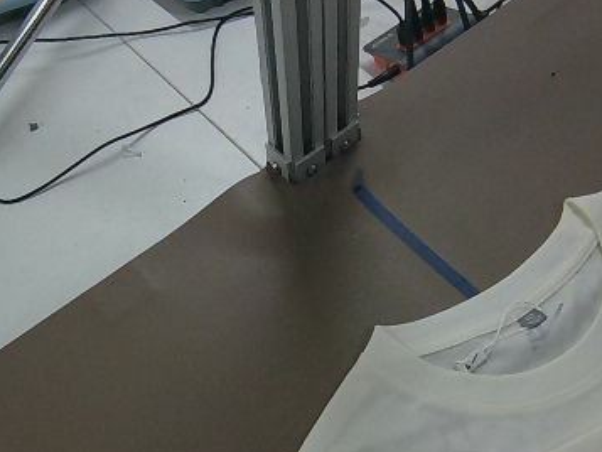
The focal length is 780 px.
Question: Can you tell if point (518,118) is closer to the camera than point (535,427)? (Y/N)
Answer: N.

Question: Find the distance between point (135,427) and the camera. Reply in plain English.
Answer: That's 47.8cm.

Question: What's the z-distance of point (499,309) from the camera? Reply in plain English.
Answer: The depth is 51.5cm.

